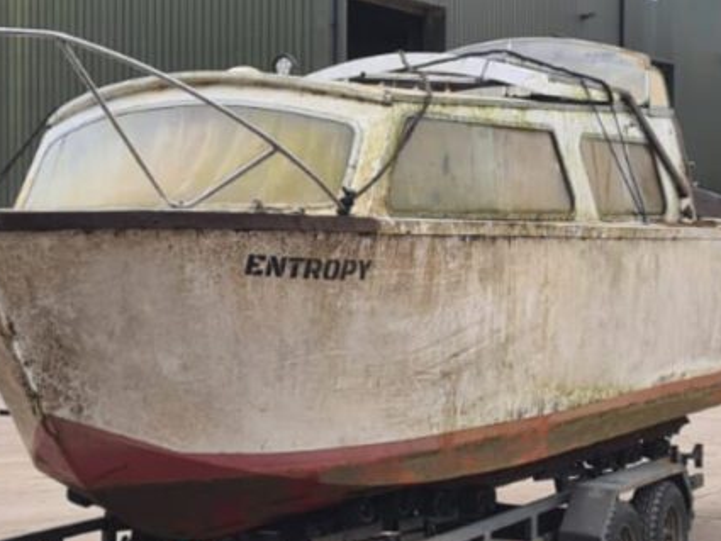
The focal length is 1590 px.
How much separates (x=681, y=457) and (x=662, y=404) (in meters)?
1.22

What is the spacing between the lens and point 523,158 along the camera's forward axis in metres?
7.70

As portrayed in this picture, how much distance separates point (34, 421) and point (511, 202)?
2621mm

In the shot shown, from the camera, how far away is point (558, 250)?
7.42m

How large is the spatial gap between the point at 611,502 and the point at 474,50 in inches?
112

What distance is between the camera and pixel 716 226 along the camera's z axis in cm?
928

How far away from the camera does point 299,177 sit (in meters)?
6.66

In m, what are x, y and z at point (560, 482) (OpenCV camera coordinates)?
(1.10, 1.16, 8.75)

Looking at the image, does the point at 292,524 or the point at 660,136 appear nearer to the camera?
the point at 292,524

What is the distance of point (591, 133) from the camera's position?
8.38 meters

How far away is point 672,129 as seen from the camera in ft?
31.1

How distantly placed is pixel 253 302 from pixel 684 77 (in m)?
38.4

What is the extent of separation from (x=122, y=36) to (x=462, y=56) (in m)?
20.8

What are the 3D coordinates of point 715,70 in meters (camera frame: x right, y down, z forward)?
(9.96, -5.62, 45.14)

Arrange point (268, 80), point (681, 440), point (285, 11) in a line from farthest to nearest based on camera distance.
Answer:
point (285, 11) > point (681, 440) > point (268, 80)

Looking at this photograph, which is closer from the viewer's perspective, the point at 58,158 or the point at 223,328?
the point at 223,328

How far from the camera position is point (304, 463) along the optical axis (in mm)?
6206

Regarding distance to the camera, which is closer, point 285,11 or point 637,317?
point 637,317

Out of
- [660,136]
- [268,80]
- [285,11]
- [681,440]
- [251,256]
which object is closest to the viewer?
[251,256]

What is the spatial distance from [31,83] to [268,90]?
2349cm

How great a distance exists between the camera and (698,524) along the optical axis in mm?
10856

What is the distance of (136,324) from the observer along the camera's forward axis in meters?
5.80

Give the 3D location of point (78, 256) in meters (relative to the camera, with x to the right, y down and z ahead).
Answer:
(-1.01, -0.05, 5.67)
